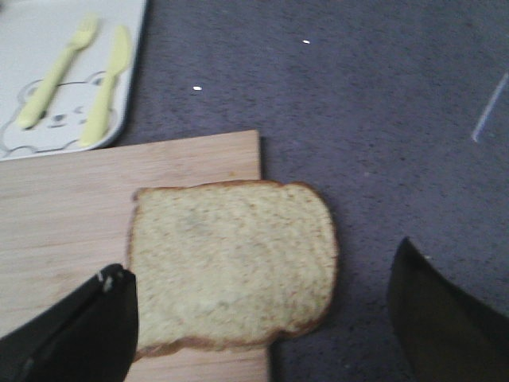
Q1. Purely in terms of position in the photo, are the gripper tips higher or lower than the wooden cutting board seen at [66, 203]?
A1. Lower.

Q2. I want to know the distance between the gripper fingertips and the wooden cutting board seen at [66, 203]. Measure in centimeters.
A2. 25.5 cm.

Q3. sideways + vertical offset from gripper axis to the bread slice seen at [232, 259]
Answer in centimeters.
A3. Left 1.7 cm, down 6.9 cm.

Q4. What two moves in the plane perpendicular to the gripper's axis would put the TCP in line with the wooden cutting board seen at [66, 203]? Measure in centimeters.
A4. Left 15.5 cm, down 5.7 cm.

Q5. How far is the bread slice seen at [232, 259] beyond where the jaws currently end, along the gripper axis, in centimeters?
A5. 12.9 cm.

